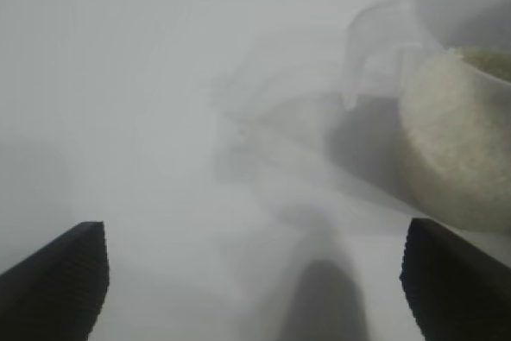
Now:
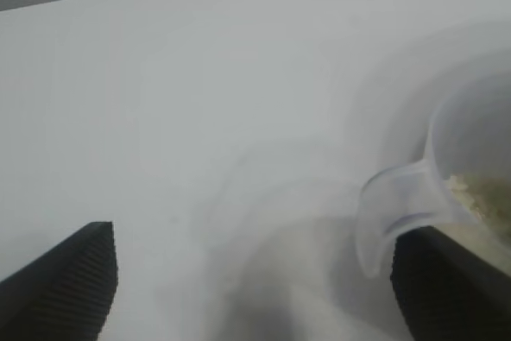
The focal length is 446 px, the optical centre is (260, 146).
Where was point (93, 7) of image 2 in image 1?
out of view
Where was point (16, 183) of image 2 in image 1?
[72, 46]
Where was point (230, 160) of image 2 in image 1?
[262, 40]
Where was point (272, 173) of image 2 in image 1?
[299, 54]
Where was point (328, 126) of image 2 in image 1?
[361, 16]
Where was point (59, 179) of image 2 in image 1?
[107, 45]
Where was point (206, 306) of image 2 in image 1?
[222, 155]
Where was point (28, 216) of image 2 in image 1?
[79, 73]
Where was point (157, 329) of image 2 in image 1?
[179, 168]
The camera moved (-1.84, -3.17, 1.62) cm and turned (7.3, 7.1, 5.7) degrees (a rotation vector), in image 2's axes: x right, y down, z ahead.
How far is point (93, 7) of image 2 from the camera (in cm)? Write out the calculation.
Match in image 1: out of view, so can't triangulate
Estimated depth ≈ 35.1 cm
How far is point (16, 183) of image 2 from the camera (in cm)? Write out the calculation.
Match in image 1: (72, 46)
Lens distortion: small
Without the rotation = (72, 46) rotated by (-7.3, -7.1, -5.7) degrees = (0, 123)
Parallax in y = 123 - 183 = -60 px
Pixels from centre = 123 - 146 = -23 px
Depth = (focal length × move down - pixels from centre × move ahead) / parallax = (446 × (-3.17) - (-23) × 1.62) / (-60) = (-1413.82 - (-37.26)) / (-60) = -1376.56 / (-60) = 22.9 cm
